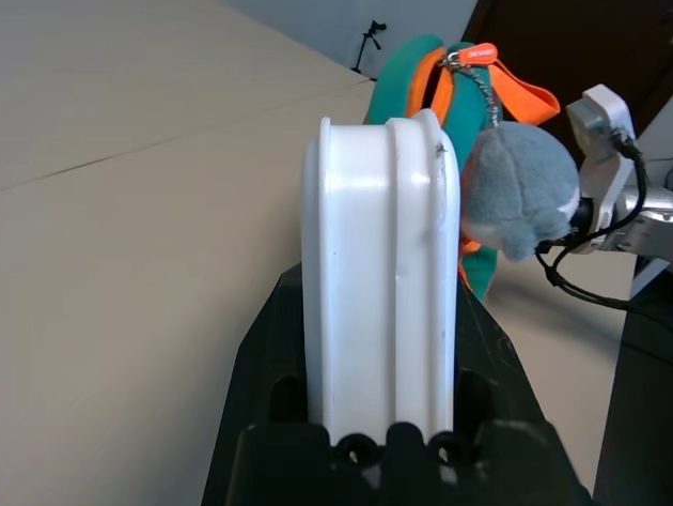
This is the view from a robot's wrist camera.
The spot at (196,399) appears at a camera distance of 306 mm.
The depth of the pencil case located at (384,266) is 76 mm.
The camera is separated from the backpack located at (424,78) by 248 mm.
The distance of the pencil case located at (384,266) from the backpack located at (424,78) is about 206 mm.
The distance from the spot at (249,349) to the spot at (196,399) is 253 mm.
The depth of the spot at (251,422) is 69 mm.
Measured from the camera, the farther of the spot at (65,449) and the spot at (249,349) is the spot at (65,449).
